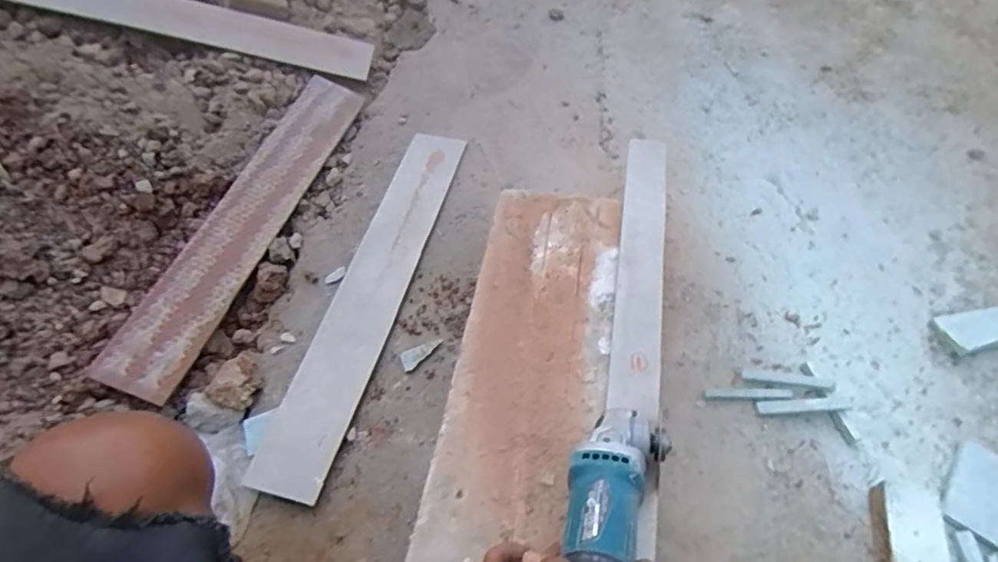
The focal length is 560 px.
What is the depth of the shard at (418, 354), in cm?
73.8
